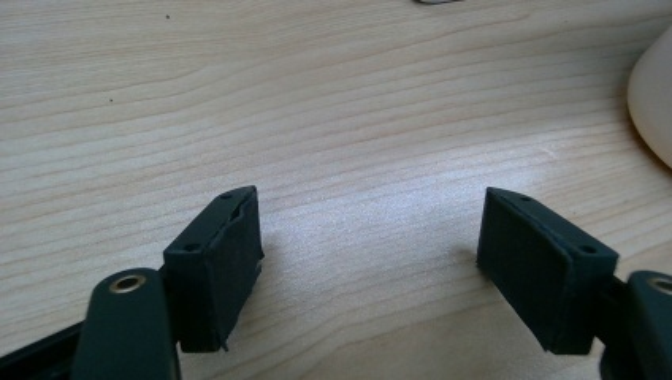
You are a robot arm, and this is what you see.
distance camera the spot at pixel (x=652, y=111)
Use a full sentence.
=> The spot at pixel (x=652, y=111) has a depth from the camera of 0.121 metres.
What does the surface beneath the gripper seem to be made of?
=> It seems to be made of wood or a wood-grain laminate.
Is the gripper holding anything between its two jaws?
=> No, there is nothing between the jaws.
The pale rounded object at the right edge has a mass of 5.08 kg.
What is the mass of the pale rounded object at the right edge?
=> Its mass is 5.08 kg.
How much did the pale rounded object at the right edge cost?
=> Can't tell from the photo.
